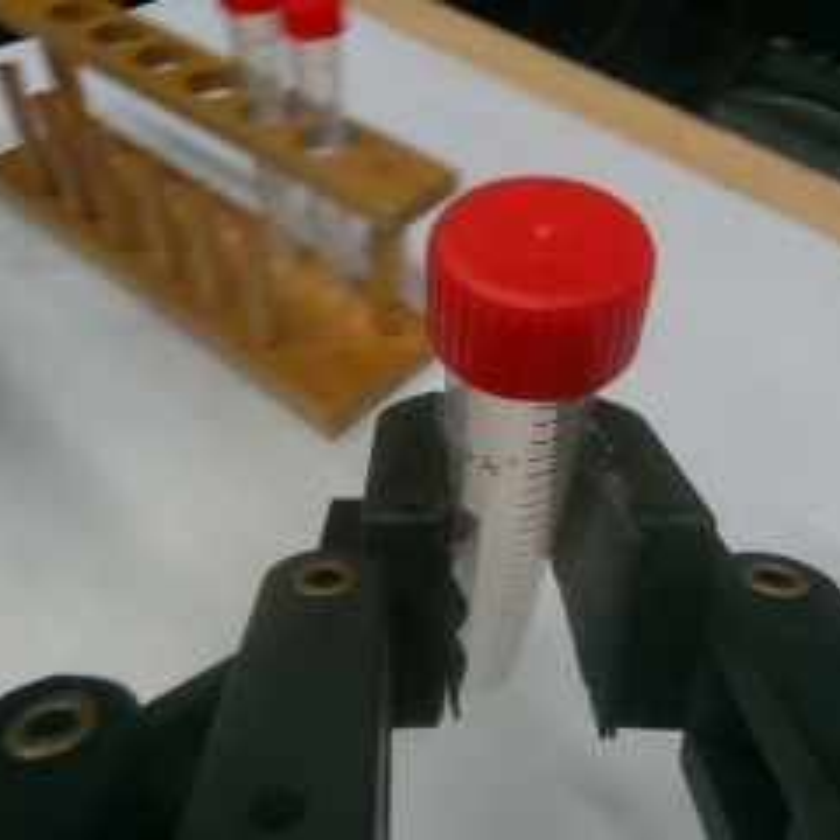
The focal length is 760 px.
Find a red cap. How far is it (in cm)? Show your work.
Position in the image: (540, 260)
Edge pixels: (428, 287), (649, 287)
Size in the image = 649 - 428 = 221 px
Actual size: about 1.7 cm
Depth = focal length * actual size / size in the image = 760 * 1.7 / 221 = 5.8 cm
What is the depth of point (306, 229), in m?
0.313
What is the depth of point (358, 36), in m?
0.517
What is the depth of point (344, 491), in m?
0.274
